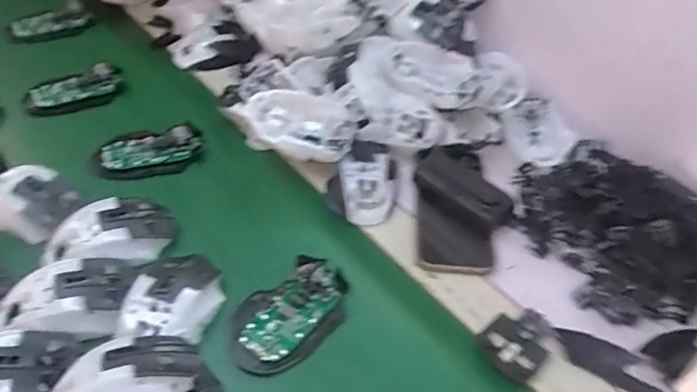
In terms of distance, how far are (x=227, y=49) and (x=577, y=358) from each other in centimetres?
57.0

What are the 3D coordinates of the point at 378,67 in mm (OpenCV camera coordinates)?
(34, -143, 588)

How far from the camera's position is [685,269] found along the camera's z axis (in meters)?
0.482

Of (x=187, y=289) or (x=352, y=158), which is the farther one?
(x=352, y=158)

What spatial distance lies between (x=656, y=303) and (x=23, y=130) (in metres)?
0.704

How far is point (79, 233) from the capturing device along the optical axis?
0.483 meters

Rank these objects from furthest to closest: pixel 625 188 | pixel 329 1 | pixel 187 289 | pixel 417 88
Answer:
pixel 329 1 > pixel 417 88 > pixel 625 188 > pixel 187 289

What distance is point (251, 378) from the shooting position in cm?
42.3

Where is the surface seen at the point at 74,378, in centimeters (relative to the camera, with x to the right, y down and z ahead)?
(-19.4, 12.9, 37.5)

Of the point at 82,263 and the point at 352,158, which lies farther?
the point at 352,158

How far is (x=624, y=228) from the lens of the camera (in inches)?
19.52

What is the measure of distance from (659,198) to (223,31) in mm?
579

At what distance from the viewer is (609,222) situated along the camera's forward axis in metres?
0.501

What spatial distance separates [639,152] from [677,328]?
0.208m

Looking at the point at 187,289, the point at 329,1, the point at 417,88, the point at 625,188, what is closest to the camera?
the point at 187,289

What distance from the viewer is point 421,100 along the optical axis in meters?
0.603

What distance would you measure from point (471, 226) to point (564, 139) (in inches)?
6.24

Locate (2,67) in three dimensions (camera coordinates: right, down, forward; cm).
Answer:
(-46.3, -17.3, 71.7)

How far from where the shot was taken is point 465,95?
582 millimetres

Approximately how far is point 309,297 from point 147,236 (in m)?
0.166

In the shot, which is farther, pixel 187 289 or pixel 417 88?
pixel 417 88

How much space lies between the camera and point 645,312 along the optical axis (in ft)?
1.536

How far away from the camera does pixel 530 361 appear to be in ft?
1.440
